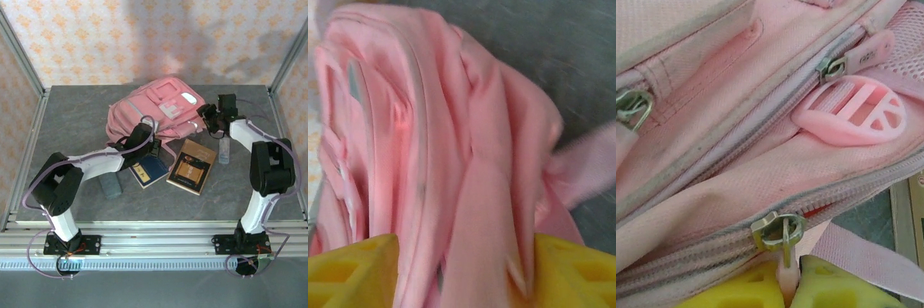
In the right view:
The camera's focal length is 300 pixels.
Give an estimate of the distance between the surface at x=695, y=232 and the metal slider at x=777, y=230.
It comes to 1 inch.
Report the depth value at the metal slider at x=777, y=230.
3 inches, roughly.
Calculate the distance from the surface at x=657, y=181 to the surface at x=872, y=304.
Just about 3 inches.
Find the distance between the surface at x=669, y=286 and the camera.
Maybe 4 inches.
